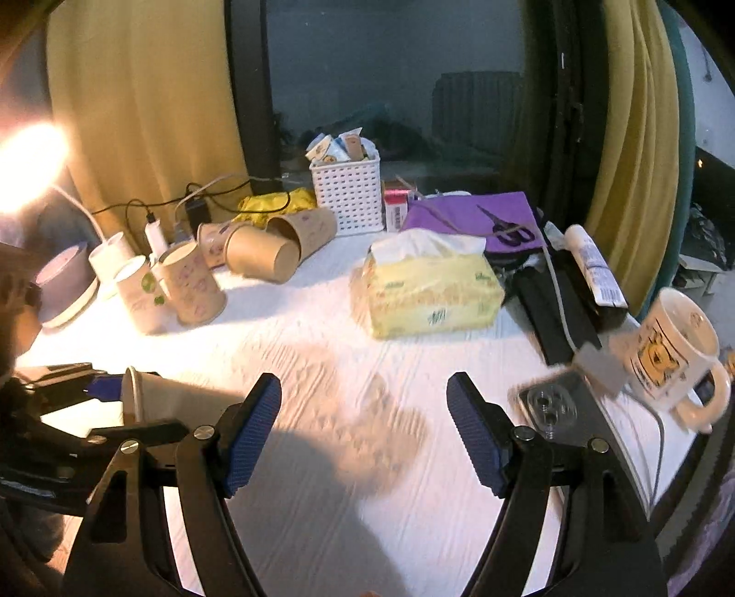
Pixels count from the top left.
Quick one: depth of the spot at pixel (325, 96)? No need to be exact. I'd estimate 44 cm.
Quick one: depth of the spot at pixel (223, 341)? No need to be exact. I'd estimate 27 cm.
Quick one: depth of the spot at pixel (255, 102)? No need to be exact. I'd estimate 37 cm.
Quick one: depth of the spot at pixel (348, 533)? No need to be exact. I'd estimate 13 cm.
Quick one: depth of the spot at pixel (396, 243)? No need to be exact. I'd estimate 26 cm.
